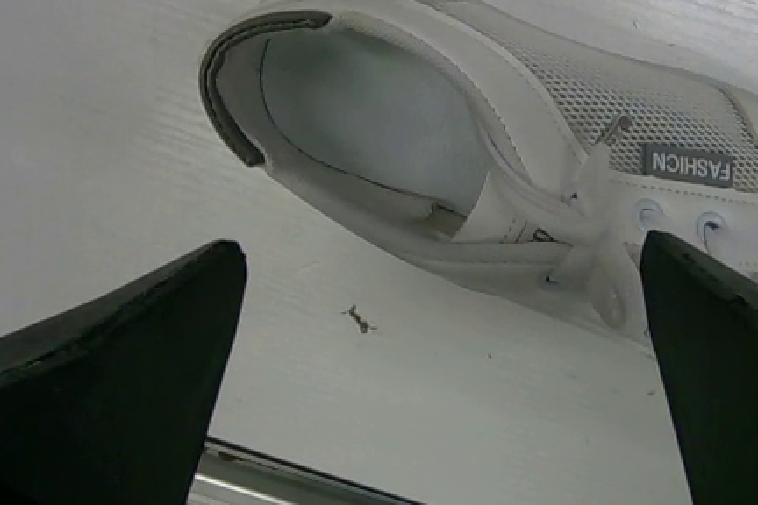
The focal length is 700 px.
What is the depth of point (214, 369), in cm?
13.0
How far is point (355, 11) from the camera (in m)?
0.168
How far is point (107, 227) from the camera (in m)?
0.263
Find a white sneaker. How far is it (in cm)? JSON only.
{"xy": [509, 156], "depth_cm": 17.1}
